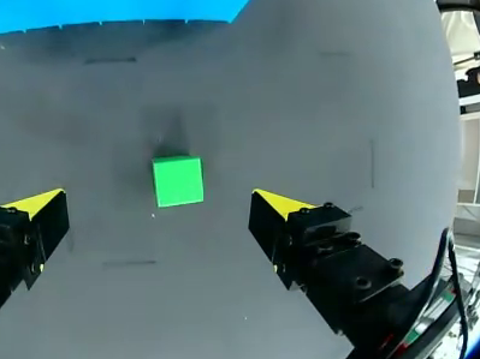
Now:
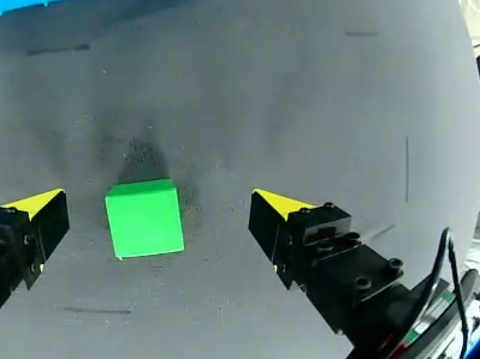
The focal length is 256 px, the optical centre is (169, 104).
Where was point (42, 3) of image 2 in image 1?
[97, 22]
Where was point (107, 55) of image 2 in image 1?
[149, 68]
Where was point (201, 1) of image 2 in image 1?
[216, 30]
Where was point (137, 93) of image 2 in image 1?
[171, 96]
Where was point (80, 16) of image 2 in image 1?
[127, 35]
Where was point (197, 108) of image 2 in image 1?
[212, 108]
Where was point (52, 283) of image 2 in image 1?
[94, 243]
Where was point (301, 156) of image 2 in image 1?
[284, 146]
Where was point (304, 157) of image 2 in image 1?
[287, 147]
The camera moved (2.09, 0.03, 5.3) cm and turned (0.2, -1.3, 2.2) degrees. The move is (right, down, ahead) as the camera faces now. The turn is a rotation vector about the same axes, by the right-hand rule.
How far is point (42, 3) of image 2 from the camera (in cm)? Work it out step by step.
Match in image 1: (97, 22)
Lens distortion: too large to triangulate
Depth ≈ 13.1 cm
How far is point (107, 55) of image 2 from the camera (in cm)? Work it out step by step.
Match in image 1: (149, 68)
Lens distortion: small
Without the rotation = (149, 68) rotated by (-0.2, 1.3, -2.2) degrees = (153, 70)
Shift in x = 153 - 107 = 46 px
Pixels from centre = 153 - 169 = -16 px
Depth = (focal length * move right - pixels from centre * move ahead) / shift = (256 * 2.09 - (-16) * 5.3) / 46 = (535.04 - (-84.8)) / 46 = 619.84 / 46 = 13.5 cm
